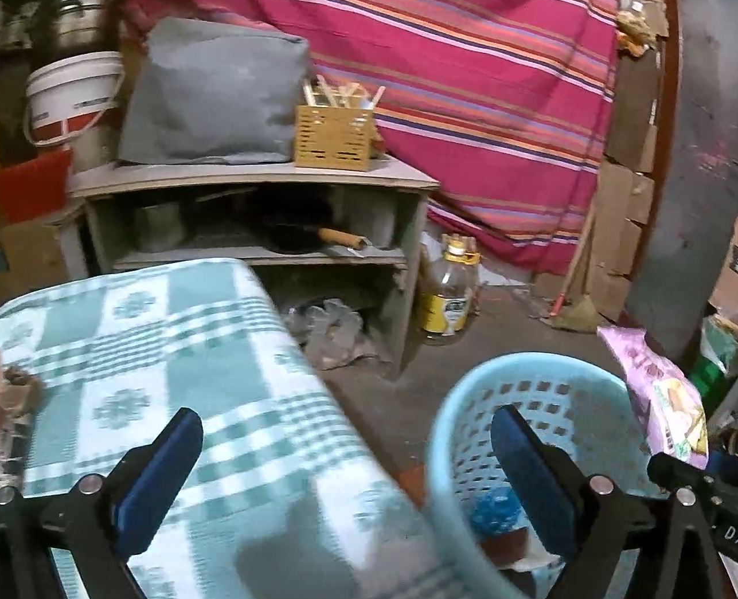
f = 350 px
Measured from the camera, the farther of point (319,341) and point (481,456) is point (319,341).
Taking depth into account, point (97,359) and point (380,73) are 0.980 metres apart.
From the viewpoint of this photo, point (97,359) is 0.252 metres away.
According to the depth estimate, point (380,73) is 0.869 metres from the camera.
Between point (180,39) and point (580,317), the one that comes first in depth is point (180,39).
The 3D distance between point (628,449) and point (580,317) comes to 1.258 metres.
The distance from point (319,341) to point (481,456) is 0.665 metres.
